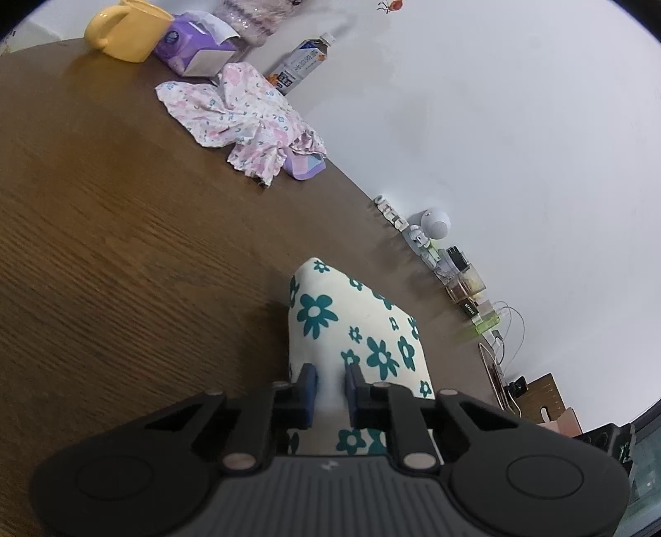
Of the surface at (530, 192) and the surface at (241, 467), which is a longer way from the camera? the surface at (530, 192)
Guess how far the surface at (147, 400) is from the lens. 12.2 cm
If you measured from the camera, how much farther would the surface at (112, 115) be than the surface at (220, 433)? 10.8 cm
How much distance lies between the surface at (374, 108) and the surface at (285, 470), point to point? 74.6 cm
